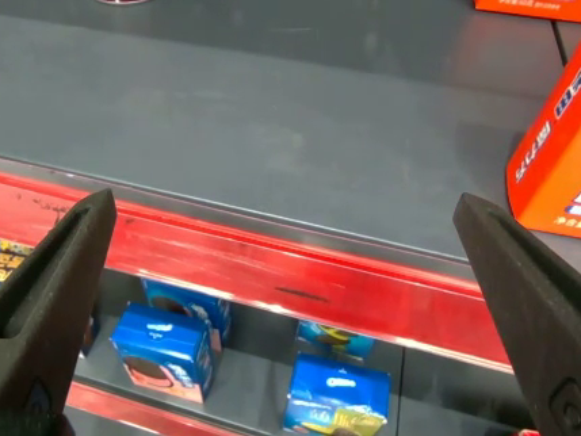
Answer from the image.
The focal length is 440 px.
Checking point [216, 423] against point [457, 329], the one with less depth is point [457, 329].
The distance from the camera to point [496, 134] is 0.229 meters.
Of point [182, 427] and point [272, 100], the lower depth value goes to point [272, 100].
